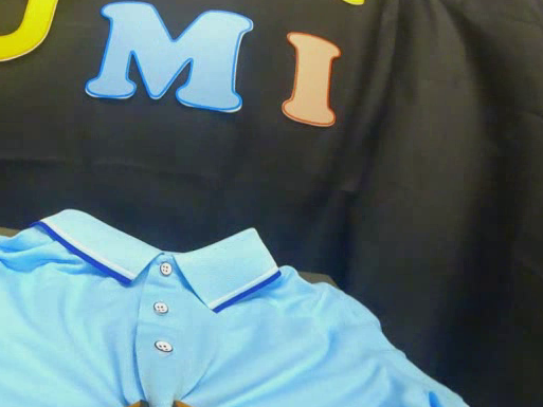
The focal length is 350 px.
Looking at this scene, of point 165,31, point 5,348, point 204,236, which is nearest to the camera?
point 5,348

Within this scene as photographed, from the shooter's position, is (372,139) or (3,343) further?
(372,139)

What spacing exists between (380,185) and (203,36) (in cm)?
60.4

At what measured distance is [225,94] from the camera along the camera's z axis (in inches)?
29.98

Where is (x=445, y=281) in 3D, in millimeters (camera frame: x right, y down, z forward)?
(435, 184, 749)

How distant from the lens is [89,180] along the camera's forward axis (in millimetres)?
676

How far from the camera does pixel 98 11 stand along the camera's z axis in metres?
0.583

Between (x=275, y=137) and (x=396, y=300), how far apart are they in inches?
21.64

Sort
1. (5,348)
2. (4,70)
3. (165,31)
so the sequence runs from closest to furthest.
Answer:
(5,348)
(4,70)
(165,31)

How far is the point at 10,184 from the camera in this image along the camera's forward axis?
592mm

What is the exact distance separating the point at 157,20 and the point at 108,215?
0.533m

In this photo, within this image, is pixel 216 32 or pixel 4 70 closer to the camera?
pixel 4 70

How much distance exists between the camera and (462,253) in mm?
732

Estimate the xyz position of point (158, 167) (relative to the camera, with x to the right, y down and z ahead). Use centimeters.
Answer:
(-24.5, -9.7, 74.0)

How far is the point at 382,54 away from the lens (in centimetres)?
92.0

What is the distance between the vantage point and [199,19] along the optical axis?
0.686 m

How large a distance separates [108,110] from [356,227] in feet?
2.316

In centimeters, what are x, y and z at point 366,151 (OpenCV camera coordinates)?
(27.5, -17.2, 95.2)

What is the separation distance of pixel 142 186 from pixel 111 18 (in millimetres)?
459

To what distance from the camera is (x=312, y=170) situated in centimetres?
92.1

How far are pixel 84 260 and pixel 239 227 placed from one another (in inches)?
25.53

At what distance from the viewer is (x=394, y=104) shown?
0.910 metres
